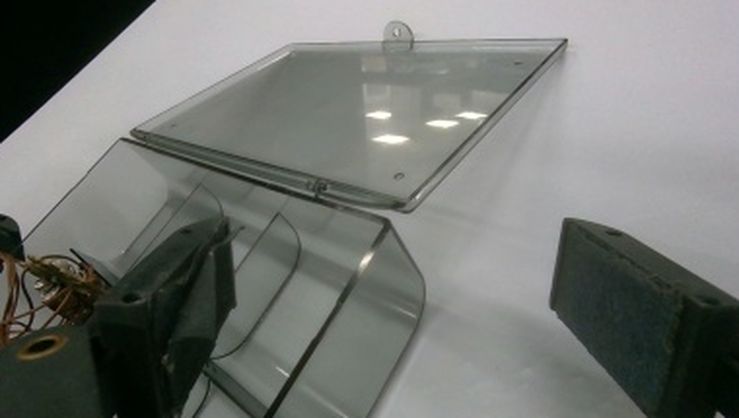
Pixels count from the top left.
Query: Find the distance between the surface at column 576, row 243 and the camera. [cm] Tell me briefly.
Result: Estimated at 8.5cm.
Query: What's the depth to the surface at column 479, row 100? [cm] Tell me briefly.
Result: 18.7cm from the camera.
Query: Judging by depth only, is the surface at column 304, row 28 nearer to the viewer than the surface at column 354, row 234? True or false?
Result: false
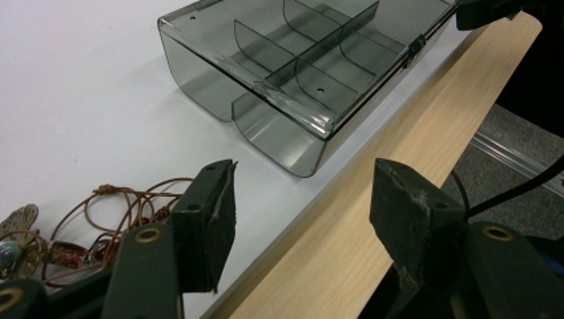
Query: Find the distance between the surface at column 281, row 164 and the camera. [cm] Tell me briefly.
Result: Estimated at 16.9cm.
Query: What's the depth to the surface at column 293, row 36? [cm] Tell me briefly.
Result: 24.6cm from the camera.
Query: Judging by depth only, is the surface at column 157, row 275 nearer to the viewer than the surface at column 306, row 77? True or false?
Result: true
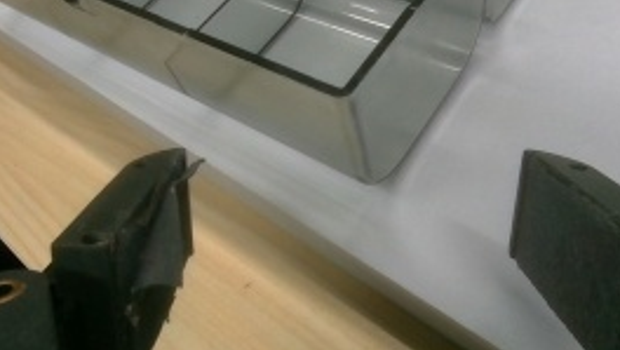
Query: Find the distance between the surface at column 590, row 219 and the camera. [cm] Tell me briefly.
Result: Estimated at 7.3cm.
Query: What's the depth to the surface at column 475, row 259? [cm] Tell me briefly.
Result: 11.9cm from the camera.
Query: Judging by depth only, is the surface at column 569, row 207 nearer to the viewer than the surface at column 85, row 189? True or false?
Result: true
